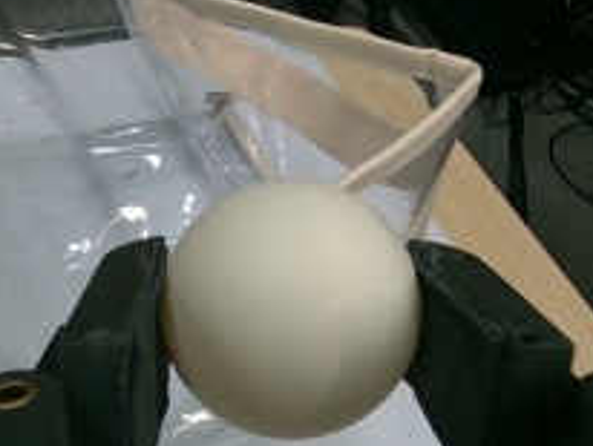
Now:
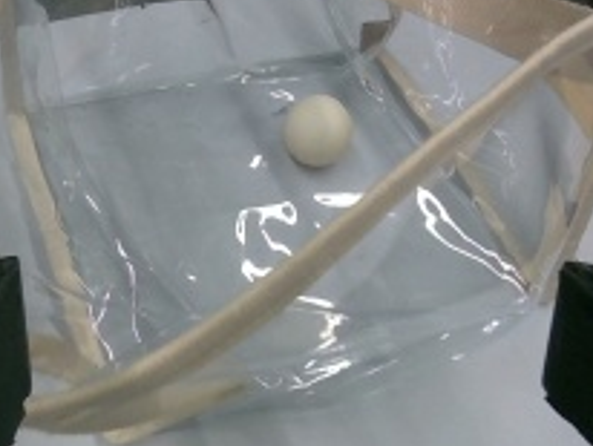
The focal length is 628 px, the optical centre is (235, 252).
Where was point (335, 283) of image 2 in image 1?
hidden
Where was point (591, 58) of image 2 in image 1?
[395, 166]
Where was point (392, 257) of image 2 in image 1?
hidden
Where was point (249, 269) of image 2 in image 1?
hidden
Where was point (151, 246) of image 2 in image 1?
out of view
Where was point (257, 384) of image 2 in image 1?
out of view
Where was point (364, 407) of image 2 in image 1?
out of view
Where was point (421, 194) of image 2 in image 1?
hidden
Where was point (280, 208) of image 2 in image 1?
hidden
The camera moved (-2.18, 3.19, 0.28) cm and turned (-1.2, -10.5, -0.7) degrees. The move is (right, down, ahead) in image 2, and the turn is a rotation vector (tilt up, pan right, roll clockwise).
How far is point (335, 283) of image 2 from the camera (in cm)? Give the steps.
In image 1: hidden, so can't triangulate
Depth by eye: about 33.1 cm
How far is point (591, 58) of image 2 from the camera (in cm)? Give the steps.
In image 1: (395, 166)
Lens distortion: small
With the camera's turn undone = (395, 166) rotated by (1.2, 10.5, 0.7) degrees = (527, 149)
Disparity in y = 149 - 58 = 91 px
Pixels from centre = 149 - 252 = -103 px
Depth = (focal length * move down - pixels from centre * move ahead) / disparity = (628 * 3.19 - (-103) * 0.28) / 91 = (2003.32 - (-28.84)) / 91 = 2032.16 / 91 = 22.3 cm
